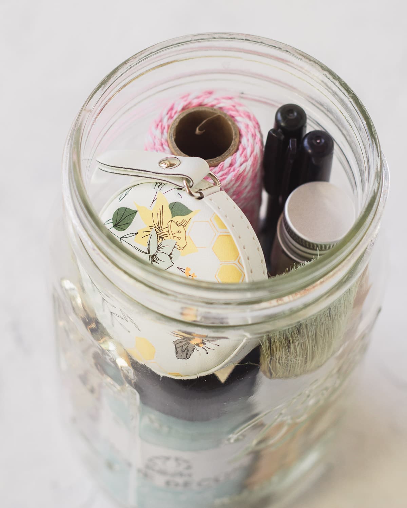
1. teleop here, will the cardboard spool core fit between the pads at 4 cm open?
yes
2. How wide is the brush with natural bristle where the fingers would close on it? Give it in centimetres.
approximately 3.9 cm
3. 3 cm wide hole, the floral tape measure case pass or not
no
